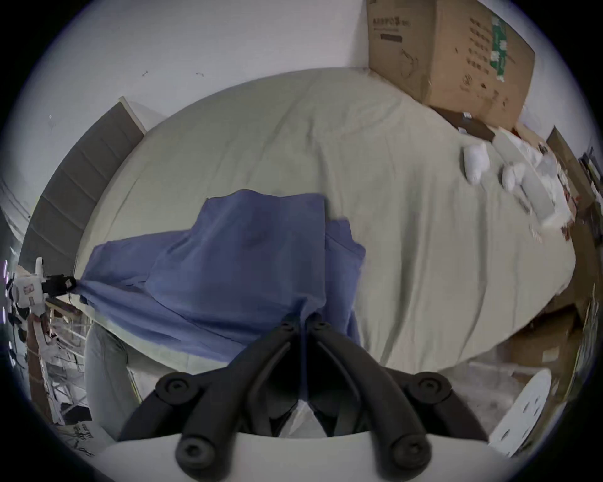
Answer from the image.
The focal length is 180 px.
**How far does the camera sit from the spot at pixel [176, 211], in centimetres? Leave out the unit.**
26.7

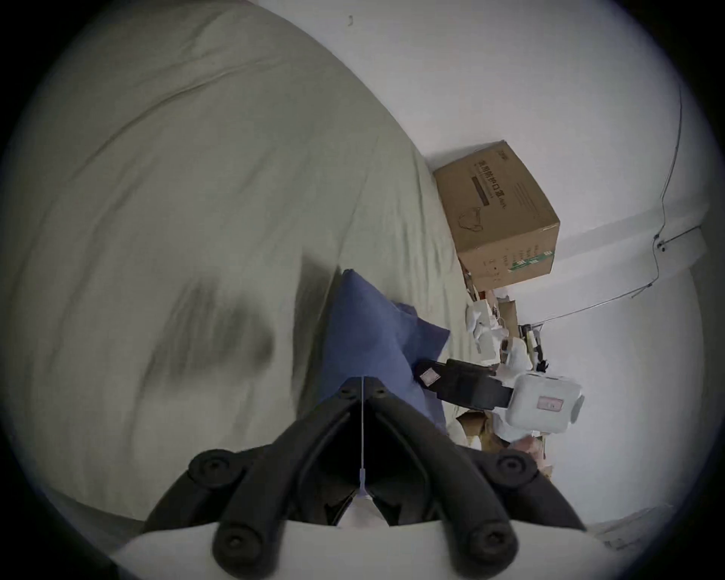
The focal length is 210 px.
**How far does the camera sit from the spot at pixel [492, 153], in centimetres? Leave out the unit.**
86.6

